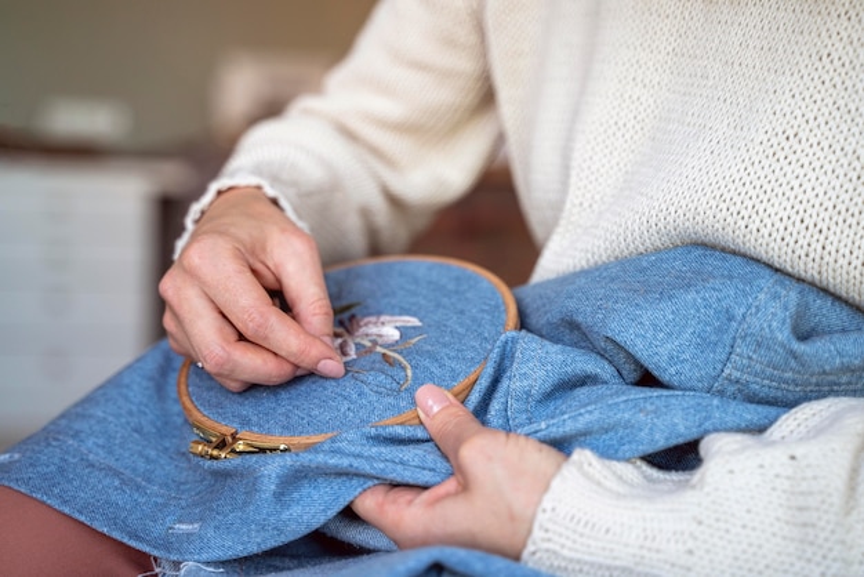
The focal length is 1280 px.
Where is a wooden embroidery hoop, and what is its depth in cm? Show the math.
Position in the image: (279, 443)
Edges: (191, 449), (511, 294)
Size in pixels = √((511 − 191)² + (449 − 294)²) = 356 px
Real size ≈ 17.5 cm
Depth = focal length × real size / size in pixels = 1280 × 17.5 / 356 = 62.9 cm
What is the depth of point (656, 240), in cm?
65.8
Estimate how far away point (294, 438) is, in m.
0.612
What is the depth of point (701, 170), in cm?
63.8
